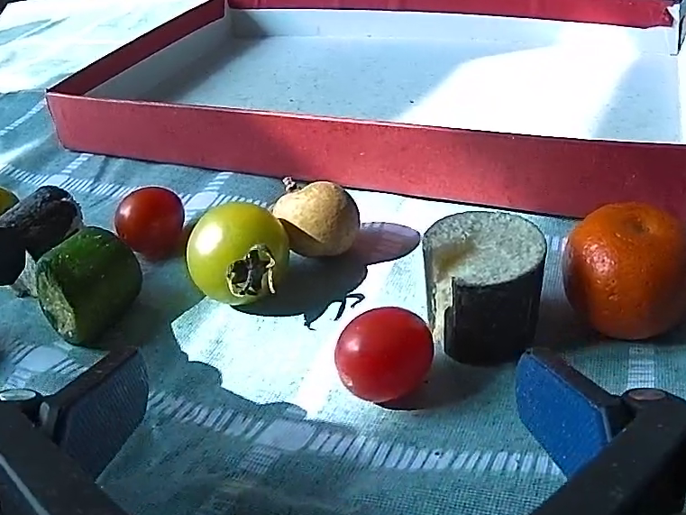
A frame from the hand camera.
(1) Which direction, left or right, is a sideways-moving arm going if it passes over the glossy olive-green tomato located at (236, 255) before the smooth red cherry tomato located at (386, 349)?
Solution: right
(2) Someone directly behind the camera, looking where it looks, wants to face the shallow red cardboard tray located at (491, 166). Should they turn left or right?
Solution: right
(3) When the shallow red cardboard tray located at (491, 166) is dragged toward the photo's centre, which side of it leads, right or left?
Solution: left
(4) Tap the smooth red cherry tomato located at (386, 349) on its right side, camera view. Does the smooth red cherry tomato located at (386, 349) end up closer or farther, relative to the glossy olive-green tomato located at (236, 255)?
Solution: closer
